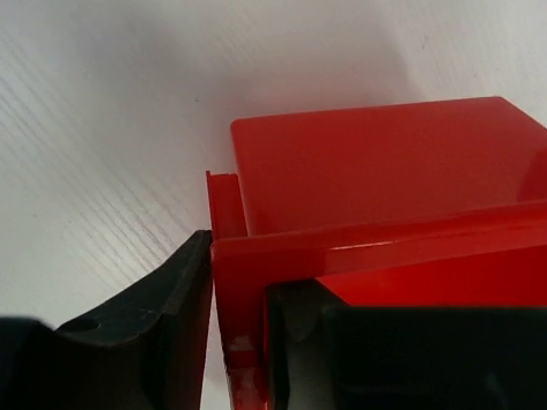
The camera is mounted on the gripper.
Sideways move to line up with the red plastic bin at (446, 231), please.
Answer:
Right by 0.048 meters.
